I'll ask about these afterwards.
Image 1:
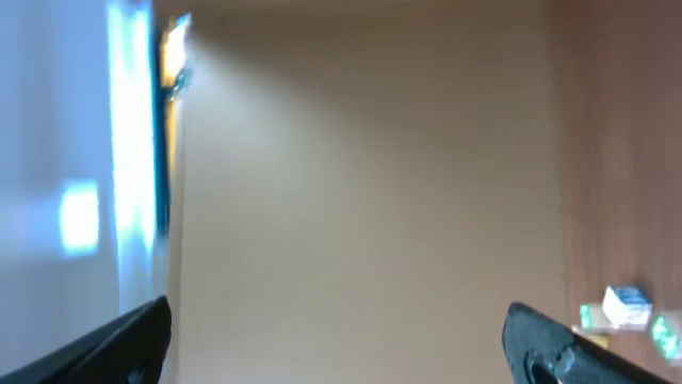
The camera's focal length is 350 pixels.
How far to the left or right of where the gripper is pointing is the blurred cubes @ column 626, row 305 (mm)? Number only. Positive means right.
318

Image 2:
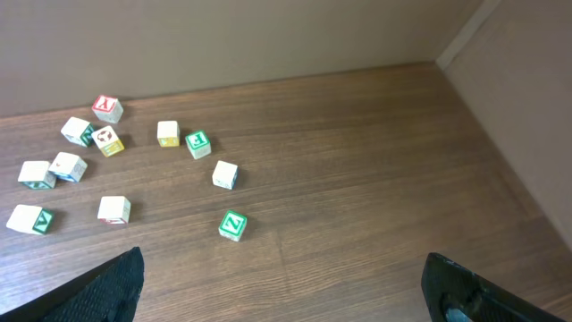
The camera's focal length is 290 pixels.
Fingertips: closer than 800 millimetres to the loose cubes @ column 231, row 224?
Yes

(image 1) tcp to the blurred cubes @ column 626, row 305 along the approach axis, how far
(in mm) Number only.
223

